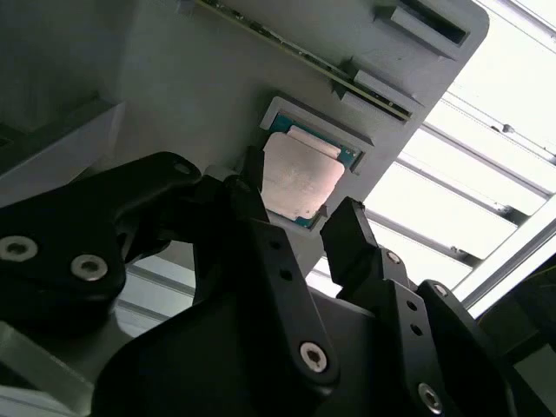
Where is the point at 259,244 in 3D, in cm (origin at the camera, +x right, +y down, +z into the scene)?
(-0.4, 0.9, 8.4)

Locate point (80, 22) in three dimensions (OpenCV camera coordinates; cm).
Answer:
(-9.1, -8.6, 15.8)

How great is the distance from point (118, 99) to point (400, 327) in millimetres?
169

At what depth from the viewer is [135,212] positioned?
0.087 meters

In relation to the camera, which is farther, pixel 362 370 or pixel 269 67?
pixel 269 67

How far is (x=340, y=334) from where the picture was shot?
0.078 m

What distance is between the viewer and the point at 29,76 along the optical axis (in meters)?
0.172

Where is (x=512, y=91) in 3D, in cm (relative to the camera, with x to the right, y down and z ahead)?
(12.1, -5.9, 17.5)

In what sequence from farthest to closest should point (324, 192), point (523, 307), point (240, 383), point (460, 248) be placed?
1. point (523, 307)
2. point (460, 248)
3. point (324, 192)
4. point (240, 383)

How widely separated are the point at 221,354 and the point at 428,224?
0.615 ft

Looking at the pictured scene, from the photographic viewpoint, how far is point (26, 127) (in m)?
0.186

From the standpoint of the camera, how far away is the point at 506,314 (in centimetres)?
138.5

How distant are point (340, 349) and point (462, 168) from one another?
164 millimetres

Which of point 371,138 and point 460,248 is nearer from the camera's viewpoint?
point 371,138

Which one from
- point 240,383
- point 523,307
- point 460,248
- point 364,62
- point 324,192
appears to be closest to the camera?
point 240,383

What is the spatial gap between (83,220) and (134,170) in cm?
2.7

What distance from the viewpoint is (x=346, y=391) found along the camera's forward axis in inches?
2.57

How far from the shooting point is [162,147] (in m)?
0.189

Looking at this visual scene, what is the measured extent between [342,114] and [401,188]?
6.1 cm

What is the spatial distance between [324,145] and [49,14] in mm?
142

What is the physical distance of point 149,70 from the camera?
0.169 m

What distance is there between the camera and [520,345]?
1.499 m

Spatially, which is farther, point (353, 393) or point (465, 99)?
point (465, 99)
